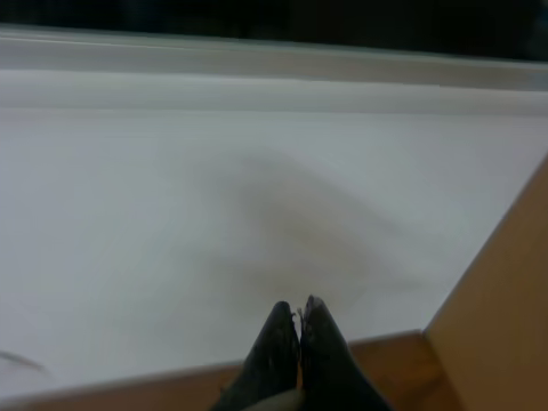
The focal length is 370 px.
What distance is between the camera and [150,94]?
23.0 cm

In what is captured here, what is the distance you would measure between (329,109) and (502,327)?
329 mm

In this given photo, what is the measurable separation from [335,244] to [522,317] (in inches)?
8.61

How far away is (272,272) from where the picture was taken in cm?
35.9

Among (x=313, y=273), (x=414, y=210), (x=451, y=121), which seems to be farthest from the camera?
(x=313, y=273)

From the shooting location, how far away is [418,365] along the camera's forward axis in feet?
1.634

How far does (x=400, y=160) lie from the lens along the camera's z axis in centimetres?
30.3

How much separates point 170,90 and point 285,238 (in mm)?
160

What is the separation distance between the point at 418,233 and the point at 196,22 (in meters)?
0.282

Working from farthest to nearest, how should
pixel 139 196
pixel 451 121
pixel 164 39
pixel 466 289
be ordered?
pixel 466 289 > pixel 451 121 > pixel 139 196 > pixel 164 39

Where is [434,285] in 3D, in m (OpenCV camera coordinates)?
(0.204, 0.102, 0.460)

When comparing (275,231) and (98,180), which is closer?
(98,180)

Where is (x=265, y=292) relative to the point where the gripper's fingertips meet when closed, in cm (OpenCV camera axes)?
(-1.2, 5.5, 28.5)

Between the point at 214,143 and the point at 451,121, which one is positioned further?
the point at 451,121

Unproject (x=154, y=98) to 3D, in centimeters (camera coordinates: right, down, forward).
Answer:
(-7.3, -6.6, 23.0)

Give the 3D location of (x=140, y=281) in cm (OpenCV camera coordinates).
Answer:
(-11.4, 6.5, 32.3)

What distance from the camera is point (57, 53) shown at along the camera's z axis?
0.709 feet

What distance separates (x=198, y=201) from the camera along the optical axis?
281 mm

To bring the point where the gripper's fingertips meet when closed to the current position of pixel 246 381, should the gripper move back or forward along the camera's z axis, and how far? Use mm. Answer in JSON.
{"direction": "back", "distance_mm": 36}

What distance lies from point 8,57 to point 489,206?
41.2cm

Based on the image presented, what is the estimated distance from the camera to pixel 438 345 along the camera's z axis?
0.510m

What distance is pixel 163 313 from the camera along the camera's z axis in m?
0.361

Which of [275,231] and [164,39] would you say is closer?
[164,39]

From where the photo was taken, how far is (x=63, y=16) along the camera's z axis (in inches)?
9.04

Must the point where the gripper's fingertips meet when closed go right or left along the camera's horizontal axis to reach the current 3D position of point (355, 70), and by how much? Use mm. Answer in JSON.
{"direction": "right", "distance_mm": 57}

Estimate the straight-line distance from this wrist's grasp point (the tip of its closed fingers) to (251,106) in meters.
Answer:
0.182

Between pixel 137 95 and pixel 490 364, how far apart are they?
46.6 cm
